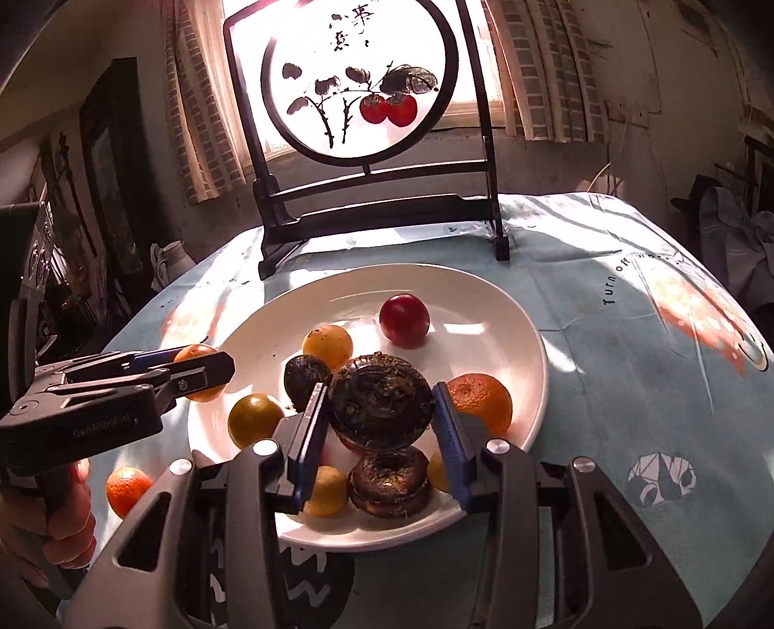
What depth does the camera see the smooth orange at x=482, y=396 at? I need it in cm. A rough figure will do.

I'd say 14 cm.

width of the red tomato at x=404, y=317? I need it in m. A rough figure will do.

0.04 m

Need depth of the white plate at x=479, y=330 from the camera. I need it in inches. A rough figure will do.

9 in from the camera.

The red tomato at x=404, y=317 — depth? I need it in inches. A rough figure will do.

Estimated at 9 in.

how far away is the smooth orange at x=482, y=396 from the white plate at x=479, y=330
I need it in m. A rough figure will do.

It comes to 0.10 m.

